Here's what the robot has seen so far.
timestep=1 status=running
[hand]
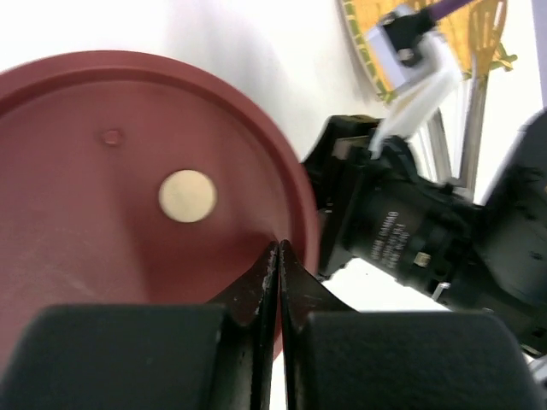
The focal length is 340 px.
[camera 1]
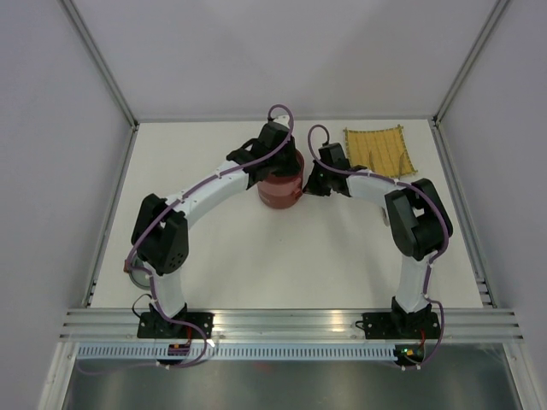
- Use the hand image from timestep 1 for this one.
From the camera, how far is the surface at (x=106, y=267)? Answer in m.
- Approximately 0.139 metres
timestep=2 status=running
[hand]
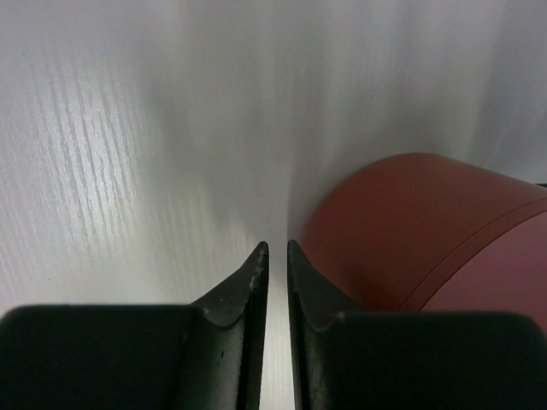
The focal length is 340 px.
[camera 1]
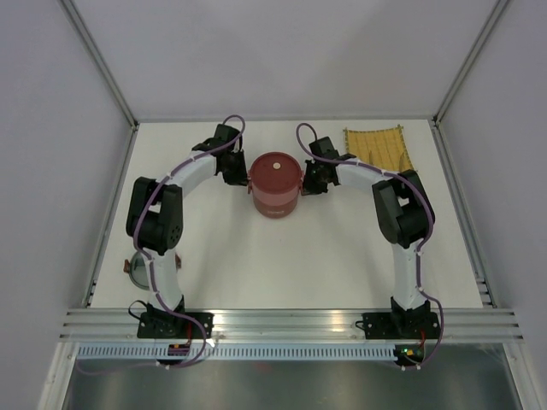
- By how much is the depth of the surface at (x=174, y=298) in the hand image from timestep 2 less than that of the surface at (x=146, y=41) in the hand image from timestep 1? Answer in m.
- 0.069 metres
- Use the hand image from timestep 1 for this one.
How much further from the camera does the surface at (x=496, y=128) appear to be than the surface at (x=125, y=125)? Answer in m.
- Approximately 0.303 metres
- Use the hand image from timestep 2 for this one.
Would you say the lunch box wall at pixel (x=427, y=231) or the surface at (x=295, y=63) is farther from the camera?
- The surface at (x=295, y=63)
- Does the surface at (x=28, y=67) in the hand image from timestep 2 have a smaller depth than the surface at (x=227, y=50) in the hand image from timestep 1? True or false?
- True
